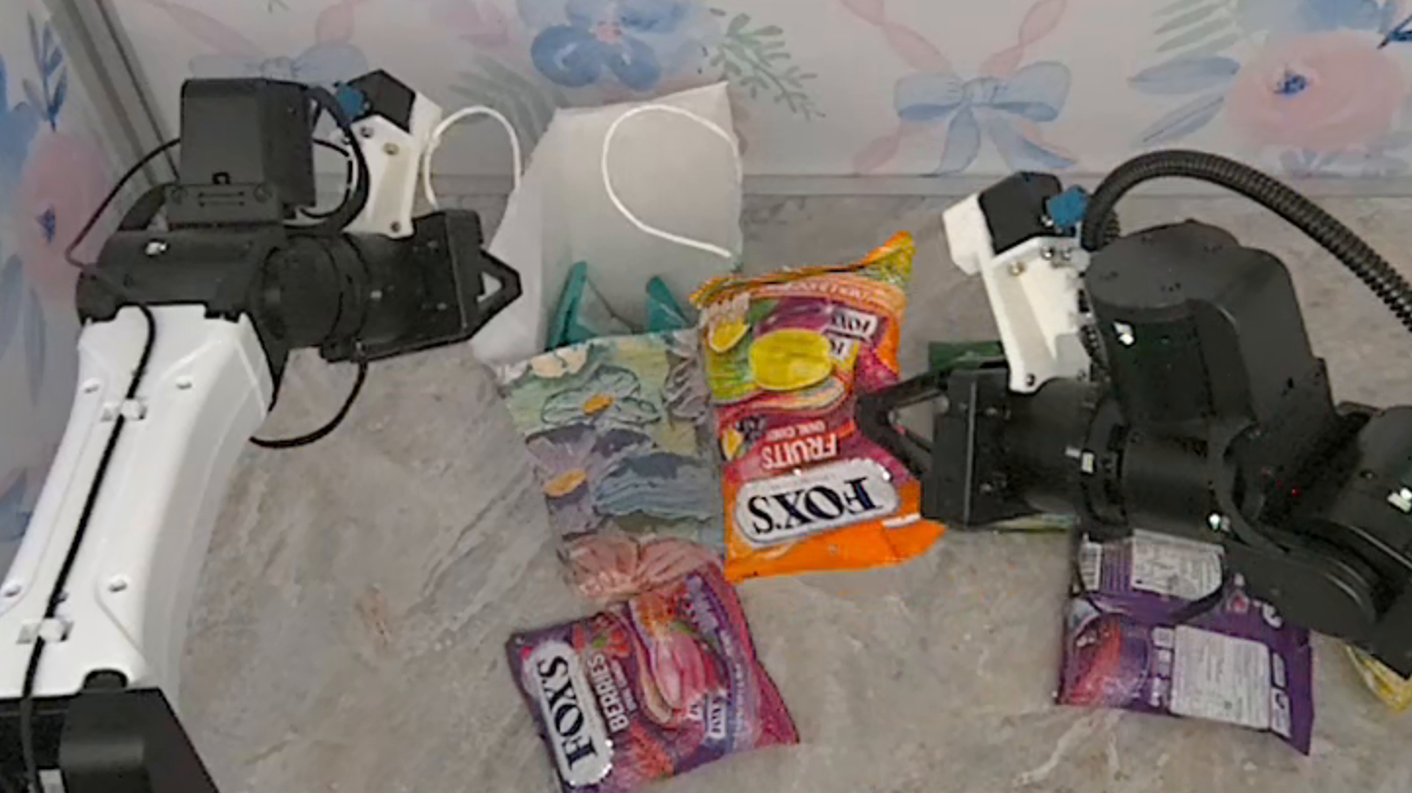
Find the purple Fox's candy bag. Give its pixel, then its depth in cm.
(637, 694), 90.5 cm
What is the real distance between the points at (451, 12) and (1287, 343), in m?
0.797
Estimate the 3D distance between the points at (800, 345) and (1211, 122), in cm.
64.9
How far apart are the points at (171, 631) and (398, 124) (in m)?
0.345
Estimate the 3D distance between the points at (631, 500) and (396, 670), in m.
0.197
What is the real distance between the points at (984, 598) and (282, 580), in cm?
47.7
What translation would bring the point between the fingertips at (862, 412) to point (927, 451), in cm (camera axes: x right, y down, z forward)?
2.8, 1.7, -2.5
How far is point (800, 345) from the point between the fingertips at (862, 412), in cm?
4.7
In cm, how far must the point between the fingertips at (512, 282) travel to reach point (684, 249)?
10.5
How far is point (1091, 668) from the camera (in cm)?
93.8
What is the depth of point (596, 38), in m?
1.157
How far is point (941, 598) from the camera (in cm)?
99.6
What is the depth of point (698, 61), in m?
1.182
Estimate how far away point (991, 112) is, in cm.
121.8
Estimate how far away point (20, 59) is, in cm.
105.9
